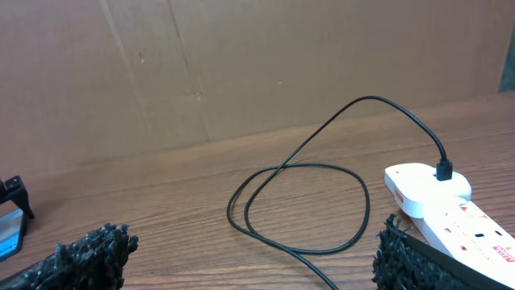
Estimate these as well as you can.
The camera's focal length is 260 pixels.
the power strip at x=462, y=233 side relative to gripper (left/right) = Right
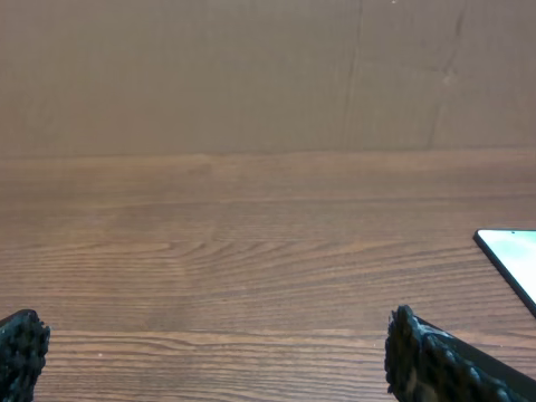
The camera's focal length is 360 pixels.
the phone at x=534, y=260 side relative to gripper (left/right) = Right
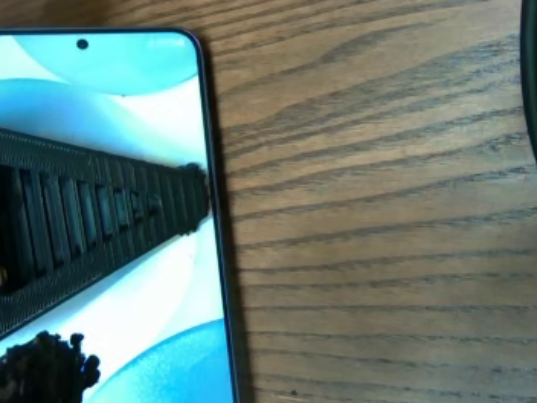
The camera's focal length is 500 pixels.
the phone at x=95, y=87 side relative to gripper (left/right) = Left
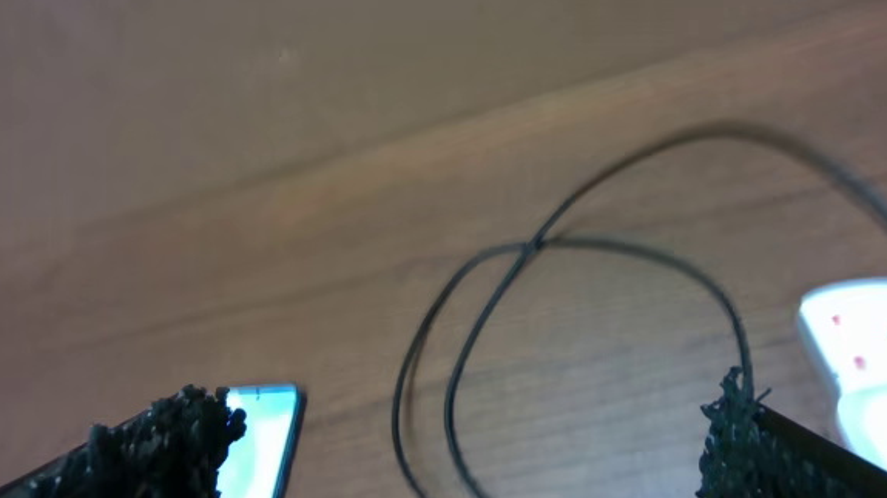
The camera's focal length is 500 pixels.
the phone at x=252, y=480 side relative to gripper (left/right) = Left
